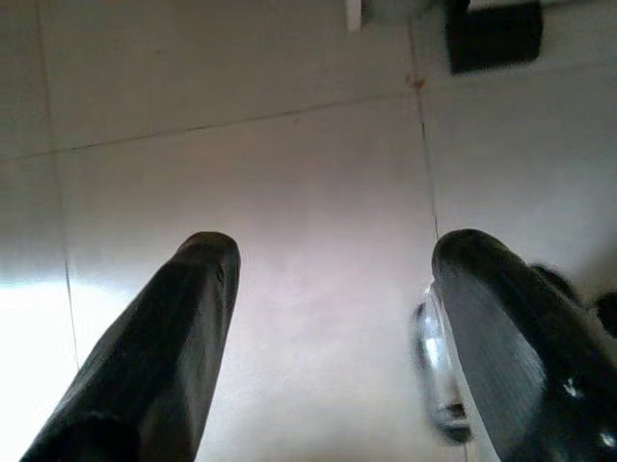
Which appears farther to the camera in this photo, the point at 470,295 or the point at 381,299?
the point at 381,299

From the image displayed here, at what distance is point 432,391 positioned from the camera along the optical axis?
1.764 ft

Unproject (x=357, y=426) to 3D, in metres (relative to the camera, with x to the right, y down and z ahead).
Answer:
(0.066, 0.285, 0.569)

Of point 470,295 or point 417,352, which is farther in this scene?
point 417,352

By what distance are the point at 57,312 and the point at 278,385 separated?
1.183 feet

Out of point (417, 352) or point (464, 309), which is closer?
point (464, 309)

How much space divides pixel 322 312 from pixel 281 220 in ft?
0.48

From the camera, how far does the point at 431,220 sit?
57.1 centimetres

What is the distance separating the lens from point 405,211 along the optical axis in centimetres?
57.5

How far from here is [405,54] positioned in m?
0.58

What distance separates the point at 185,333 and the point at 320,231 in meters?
0.52

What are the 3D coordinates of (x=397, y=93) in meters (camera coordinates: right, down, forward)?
(0.127, -0.202, 0.579)

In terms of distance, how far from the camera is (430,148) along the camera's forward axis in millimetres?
576

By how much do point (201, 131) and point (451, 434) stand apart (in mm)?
564

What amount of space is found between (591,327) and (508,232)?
560mm

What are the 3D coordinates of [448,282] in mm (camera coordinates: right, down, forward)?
(32, 12, 93)

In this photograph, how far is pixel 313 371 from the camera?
1.892 ft

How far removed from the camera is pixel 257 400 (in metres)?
0.58

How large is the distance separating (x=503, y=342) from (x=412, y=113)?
558 mm

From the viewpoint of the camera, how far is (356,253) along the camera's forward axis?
57.9 cm

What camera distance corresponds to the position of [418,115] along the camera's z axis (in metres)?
0.58
